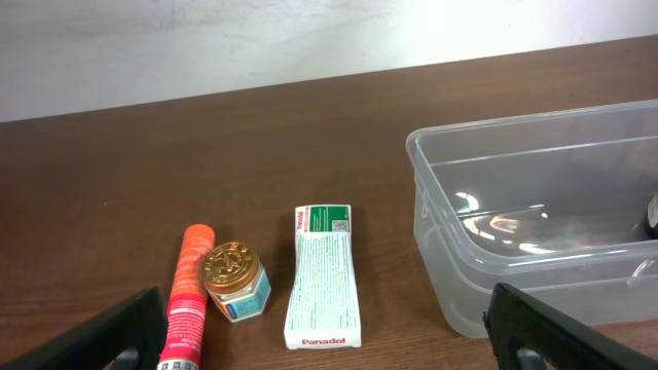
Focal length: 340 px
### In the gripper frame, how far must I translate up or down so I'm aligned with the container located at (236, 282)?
Down by 8.9 cm.

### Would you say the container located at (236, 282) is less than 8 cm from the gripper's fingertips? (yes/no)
No.

